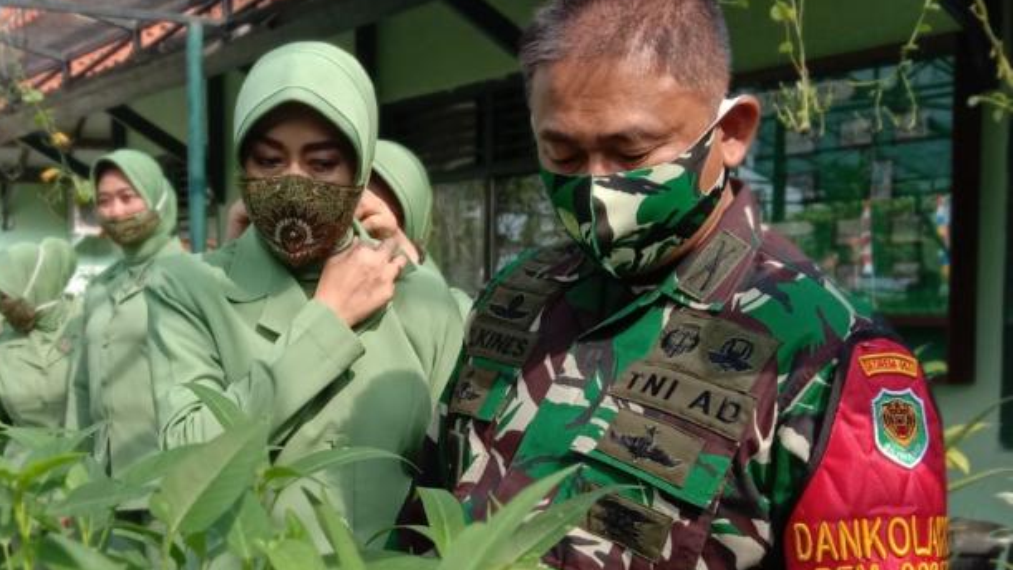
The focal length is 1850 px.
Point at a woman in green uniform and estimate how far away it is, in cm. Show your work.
Position in the image: (307, 295)
Opposite edges: (287, 47), (367, 539)
Size in the image = √((367 − 287)² + (539 − 47)²) = 498 px
True size ≈ 53.9 cm
Depth = focal length × true size / size in the image = 1850 × 53.9 / 498 = 200.2 cm
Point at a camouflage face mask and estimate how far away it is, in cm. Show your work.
Position in the image: (639, 207)
Opposite edges: (562, 229), (725, 178)
Size in the image = √((725 − 562)² + (229 − 178)²) = 171 px
True size ≈ 14.4 cm
Depth = focal length × true size / size in the image = 1850 × 14.4 / 171 = 155.8 cm
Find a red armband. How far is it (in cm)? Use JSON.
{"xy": [874, 507], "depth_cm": 136.6}
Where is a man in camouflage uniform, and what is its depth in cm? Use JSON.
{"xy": [705, 410], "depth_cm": 146.0}
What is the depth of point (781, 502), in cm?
142.6
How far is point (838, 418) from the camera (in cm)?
139.7
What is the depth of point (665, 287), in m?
1.568
